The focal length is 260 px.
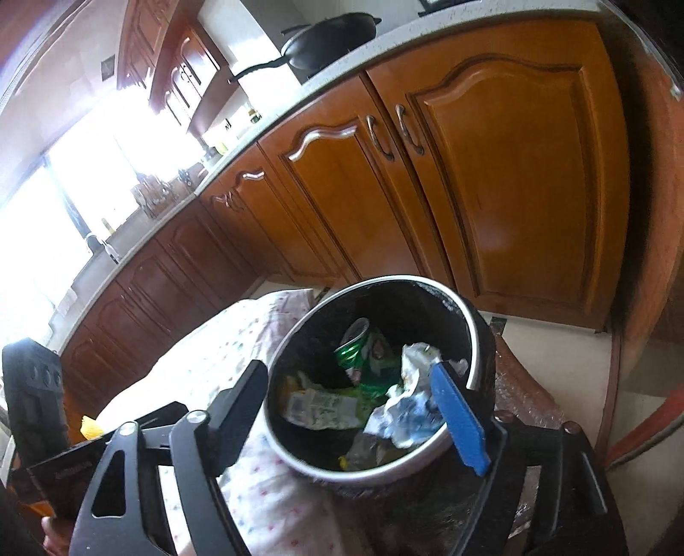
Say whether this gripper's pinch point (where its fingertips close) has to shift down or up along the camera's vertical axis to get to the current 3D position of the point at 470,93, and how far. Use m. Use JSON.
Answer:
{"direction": "up", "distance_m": 0.365}

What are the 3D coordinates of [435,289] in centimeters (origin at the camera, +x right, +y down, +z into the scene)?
(7.8, -0.4, 22.5)

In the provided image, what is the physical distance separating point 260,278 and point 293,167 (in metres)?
1.108

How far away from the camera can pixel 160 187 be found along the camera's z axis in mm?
1394

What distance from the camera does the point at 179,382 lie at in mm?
379

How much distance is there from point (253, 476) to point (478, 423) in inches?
8.38

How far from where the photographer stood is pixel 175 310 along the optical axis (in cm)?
133.9

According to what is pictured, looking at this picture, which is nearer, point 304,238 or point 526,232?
point 526,232

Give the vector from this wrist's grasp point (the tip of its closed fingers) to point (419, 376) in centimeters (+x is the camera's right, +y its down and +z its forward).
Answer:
(5.1, 2.3, 4.8)

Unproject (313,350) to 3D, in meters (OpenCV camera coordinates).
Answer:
(-0.037, 0.063, 0.286)

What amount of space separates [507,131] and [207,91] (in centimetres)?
146.3

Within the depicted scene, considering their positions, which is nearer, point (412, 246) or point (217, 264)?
point (412, 246)

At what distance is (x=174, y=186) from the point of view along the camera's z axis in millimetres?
1471

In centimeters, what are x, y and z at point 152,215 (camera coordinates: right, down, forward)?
(-135.5, -54.2, 140.8)

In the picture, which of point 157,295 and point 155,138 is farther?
point 155,138

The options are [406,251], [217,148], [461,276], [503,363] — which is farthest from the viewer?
[217,148]

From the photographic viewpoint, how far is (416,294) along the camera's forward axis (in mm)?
250

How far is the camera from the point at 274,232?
109.0 cm

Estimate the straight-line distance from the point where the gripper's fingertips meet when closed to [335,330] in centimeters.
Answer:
16.7

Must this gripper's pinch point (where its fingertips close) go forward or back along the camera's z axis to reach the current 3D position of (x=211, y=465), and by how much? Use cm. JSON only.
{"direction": "back", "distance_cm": 7.2}

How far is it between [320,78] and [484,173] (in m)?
0.376

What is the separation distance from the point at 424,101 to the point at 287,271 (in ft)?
3.563

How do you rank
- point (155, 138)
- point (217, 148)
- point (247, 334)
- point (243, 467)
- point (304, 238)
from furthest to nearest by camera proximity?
1. point (155, 138)
2. point (217, 148)
3. point (304, 238)
4. point (247, 334)
5. point (243, 467)

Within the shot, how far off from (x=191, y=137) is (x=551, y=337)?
2.542 metres

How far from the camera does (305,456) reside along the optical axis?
17.9cm

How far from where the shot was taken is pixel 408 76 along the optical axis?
1.104 ft

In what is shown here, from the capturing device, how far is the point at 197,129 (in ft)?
4.943
